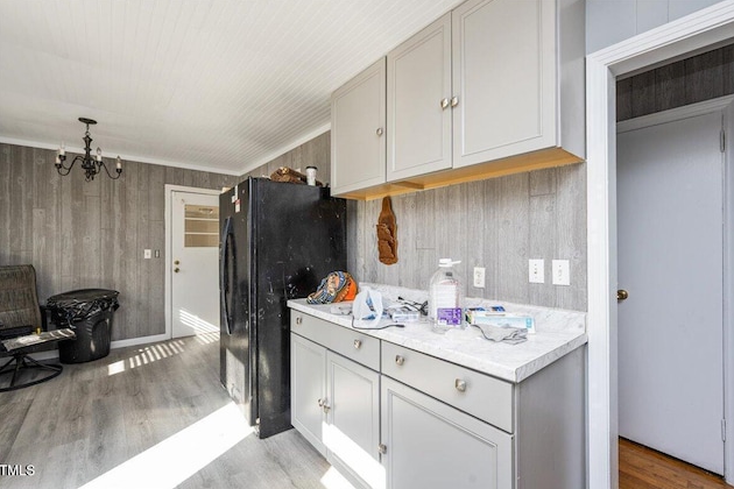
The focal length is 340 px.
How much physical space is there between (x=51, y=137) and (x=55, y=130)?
12.6 inches

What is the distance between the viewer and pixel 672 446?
1.98m

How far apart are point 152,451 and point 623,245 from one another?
3.24 meters

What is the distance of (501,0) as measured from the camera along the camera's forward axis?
1.39 m

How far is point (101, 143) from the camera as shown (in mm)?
3803

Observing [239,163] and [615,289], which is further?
[239,163]

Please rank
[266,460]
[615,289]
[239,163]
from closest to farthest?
[615,289]
[266,460]
[239,163]

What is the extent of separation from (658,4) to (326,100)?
79.7 inches

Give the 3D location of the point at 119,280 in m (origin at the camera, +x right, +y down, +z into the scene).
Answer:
(-3.09, 0.44, 4.23)

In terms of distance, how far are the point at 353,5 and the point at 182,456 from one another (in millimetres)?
2693

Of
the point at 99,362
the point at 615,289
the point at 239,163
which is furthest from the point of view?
the point at 239,163

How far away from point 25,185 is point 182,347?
2.44 meters

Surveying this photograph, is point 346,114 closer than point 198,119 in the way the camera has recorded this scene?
Yes

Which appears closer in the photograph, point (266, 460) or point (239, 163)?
point (266, 460)

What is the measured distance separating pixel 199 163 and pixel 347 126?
327 centimetres

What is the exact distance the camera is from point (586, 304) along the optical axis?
57.1 inches

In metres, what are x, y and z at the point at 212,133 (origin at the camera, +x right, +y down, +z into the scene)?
(-1.58, -1.14, 3.46)

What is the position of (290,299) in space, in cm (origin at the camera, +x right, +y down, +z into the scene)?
(-54, 39, 238)

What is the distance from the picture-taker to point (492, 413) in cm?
108

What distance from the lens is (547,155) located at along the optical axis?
4.61 ft

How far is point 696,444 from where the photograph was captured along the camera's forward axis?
1898mm

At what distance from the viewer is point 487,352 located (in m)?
1.17

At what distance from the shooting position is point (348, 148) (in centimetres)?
226
